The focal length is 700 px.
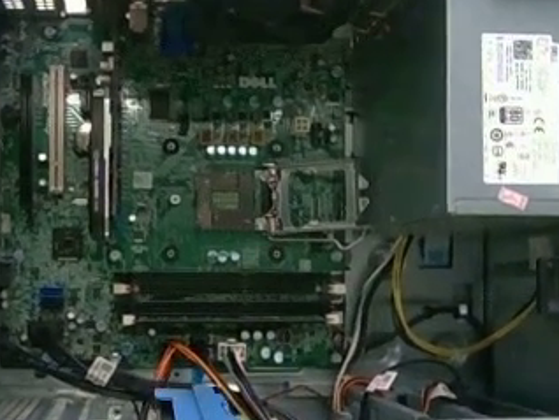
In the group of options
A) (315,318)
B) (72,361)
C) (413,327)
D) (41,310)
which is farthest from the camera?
(413,327)

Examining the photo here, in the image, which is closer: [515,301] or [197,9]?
[197,9]

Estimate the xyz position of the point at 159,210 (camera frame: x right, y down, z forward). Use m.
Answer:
(-0.084, 0.000, 0.484)

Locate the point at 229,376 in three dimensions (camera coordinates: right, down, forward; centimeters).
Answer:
(-3.3, 11.1, 45.8)

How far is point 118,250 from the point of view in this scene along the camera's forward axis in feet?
1.556

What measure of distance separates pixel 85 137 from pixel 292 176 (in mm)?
147

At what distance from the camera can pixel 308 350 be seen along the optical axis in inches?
19.48

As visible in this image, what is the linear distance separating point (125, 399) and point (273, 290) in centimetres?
13.3

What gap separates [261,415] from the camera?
42.9cm

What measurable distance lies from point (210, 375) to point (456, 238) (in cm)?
21.9

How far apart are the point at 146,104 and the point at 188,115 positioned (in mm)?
30

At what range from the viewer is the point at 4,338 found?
0.443 metres

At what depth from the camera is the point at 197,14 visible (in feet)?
1.387

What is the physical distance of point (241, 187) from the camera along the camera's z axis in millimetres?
497

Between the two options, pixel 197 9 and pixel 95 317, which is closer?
pixel 197 9

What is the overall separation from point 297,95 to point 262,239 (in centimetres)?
10.5

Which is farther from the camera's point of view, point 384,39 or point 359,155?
point 359,155

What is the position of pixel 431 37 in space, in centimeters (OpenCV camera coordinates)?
(7.9, -9.1, 40.4)

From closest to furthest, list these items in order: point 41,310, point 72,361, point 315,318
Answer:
point 72,361 → point 41,310 → point 315,318

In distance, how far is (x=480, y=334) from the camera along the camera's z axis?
0.532m

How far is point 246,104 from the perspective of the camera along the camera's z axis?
0.506m

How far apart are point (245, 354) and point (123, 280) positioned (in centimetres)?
9.6

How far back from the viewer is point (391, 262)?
506 mm
